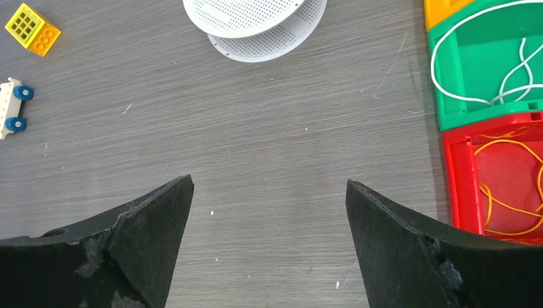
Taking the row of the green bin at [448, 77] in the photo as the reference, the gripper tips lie below it.
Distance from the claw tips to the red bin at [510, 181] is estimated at 29 cm.
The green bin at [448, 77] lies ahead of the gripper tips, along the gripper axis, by 17 cm.
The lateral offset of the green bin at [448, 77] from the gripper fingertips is 19 cm right.
